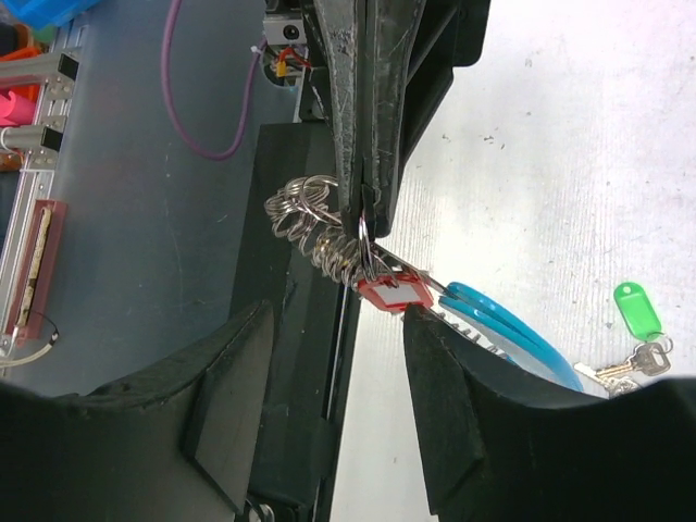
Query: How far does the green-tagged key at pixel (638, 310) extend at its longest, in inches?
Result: 2.0 inches.
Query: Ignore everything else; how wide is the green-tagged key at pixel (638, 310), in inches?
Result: 0.9 inches.
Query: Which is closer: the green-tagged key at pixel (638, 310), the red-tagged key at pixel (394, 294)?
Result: The red-tagged key.
